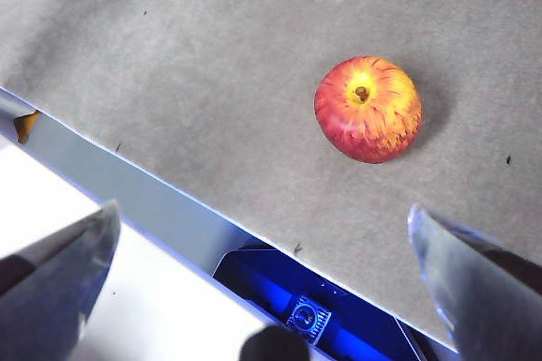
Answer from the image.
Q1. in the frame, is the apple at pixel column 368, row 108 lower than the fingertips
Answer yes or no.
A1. No.

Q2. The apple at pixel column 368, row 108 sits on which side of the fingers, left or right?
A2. Going by the photo, right.

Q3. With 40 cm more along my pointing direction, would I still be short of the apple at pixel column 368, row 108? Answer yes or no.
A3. no

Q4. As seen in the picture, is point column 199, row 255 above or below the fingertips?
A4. Point column 199, row 255 appears below the fingertips in the picture.

